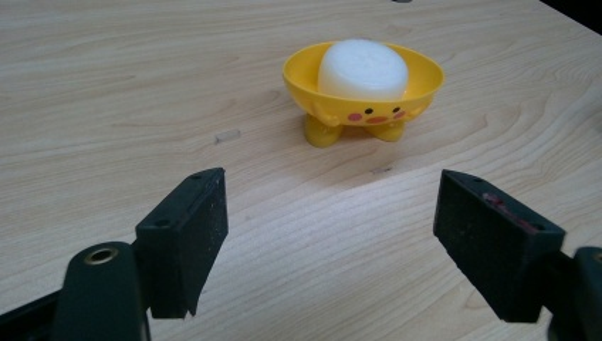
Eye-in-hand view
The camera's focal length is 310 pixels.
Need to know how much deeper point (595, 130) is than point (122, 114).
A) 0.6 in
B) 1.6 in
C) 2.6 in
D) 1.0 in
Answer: C
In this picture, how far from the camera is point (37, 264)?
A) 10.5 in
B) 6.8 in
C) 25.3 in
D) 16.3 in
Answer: B
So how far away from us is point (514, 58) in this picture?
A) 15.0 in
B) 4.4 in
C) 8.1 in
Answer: A
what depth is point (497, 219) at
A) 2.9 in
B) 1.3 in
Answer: A
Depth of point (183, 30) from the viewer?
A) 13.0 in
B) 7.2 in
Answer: A
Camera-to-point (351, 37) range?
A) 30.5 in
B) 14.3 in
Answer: B
